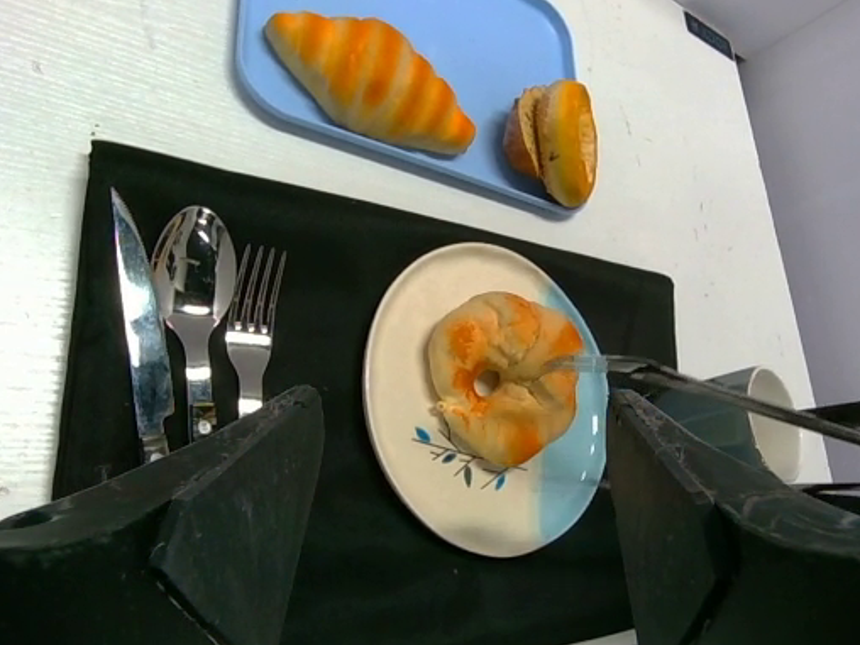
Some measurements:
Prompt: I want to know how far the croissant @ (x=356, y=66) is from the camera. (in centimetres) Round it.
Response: roughly 41 centimetres

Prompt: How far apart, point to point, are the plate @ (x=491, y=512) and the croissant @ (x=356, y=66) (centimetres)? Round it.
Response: roughly 29 centimetres

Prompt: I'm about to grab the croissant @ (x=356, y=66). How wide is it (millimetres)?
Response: roughly 70 millimetres

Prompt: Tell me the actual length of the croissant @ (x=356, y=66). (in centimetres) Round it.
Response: roughly 12 centimetres

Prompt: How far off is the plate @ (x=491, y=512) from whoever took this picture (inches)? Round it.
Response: roughly 17 inches

